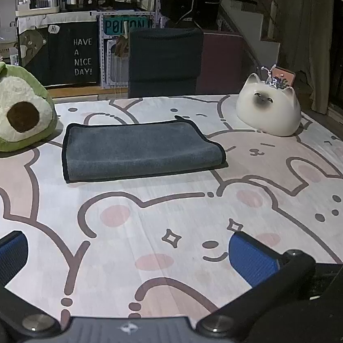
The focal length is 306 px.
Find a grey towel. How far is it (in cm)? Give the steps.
Pixel: (142, 149)
Edge pixels: (61, 154), (218, 142)
Apparent size = √((218 − 61)² + (154 − 142)²) = 157 px
Actual size ≈ 30.2 cm
Distance from the camera = focal length × actual size ÷ apparent size = 306 × 30.2 ÷ 157 = 58.9 cm
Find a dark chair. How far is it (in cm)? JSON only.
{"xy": [163, 61], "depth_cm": 140.3}
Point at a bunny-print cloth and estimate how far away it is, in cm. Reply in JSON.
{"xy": [129, 216], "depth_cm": 45.0}
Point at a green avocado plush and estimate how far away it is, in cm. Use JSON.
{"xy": [10, 106], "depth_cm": 56.2}
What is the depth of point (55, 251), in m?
0.388
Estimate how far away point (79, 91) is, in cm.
228.2
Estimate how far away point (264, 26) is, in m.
2.270
